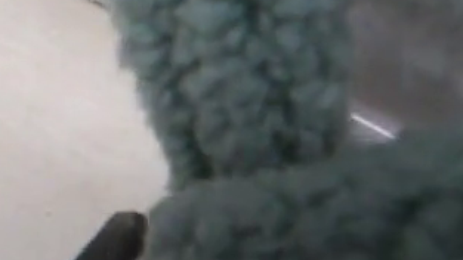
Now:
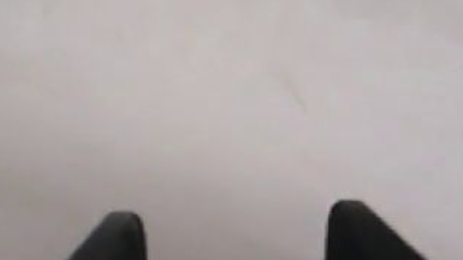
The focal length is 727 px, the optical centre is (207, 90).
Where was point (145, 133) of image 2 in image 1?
out of view
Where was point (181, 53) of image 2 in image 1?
out of view
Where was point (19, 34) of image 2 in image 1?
out of view
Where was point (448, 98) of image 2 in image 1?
out of view
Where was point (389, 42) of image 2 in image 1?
out of view
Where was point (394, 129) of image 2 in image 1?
out of view
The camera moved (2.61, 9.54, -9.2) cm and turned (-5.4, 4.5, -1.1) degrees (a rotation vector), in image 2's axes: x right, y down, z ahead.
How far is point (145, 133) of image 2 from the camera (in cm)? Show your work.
Match in image 1: out of view, so can't triangulate
Depth ≈ 23.0 cm
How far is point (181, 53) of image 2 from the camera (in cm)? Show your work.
Match in image 1: out of view, so can't triangulate
Depth ≈ 23.1 cm
